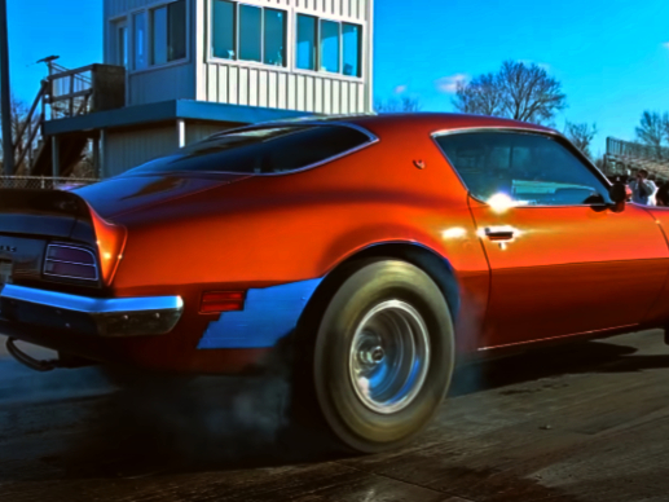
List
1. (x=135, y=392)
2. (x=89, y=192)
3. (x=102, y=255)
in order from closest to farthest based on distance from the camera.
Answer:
1. (x=102, y=255)
2. (x=89, y=192)
3. (x=135, y=392)

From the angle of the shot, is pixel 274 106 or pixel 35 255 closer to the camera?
pixel 35 255

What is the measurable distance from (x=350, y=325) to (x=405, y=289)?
303 mm

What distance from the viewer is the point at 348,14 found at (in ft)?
56.7

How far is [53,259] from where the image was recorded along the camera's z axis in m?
2.88

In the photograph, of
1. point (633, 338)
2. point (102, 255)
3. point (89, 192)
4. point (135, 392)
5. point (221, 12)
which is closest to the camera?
point (102, 255)

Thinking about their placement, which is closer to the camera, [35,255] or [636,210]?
[35,255]

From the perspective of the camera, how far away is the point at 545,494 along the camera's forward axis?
2.69 metres

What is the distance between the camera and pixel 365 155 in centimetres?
341

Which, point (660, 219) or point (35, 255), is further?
point (660, 219)

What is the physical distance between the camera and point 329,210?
307 cm

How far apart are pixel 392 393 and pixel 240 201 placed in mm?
1016

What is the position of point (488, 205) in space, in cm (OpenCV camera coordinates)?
(72, -22, 361)

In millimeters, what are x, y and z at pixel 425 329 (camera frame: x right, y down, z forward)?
(380, 328, 3250)

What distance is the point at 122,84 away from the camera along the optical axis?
17.4m

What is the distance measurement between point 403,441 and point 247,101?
1381 centimetres

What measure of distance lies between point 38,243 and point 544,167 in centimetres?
256

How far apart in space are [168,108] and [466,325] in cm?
1265

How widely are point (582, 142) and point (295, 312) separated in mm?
59630

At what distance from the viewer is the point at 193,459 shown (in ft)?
10.2

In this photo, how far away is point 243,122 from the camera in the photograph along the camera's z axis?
15966 mm

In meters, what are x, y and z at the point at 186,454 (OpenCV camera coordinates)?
(-0.59, 0.82, 3.17)

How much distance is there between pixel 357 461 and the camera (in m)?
3.07
